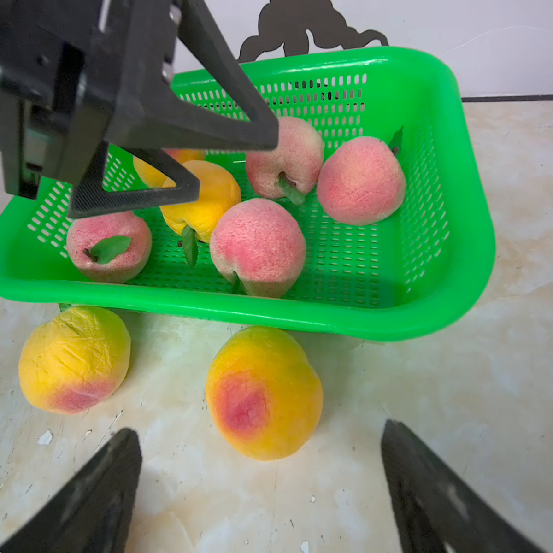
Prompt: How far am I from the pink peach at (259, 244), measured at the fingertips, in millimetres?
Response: 155

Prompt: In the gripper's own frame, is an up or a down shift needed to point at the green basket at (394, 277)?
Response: down

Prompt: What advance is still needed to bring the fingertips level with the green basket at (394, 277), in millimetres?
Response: 176

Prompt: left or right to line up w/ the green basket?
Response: right

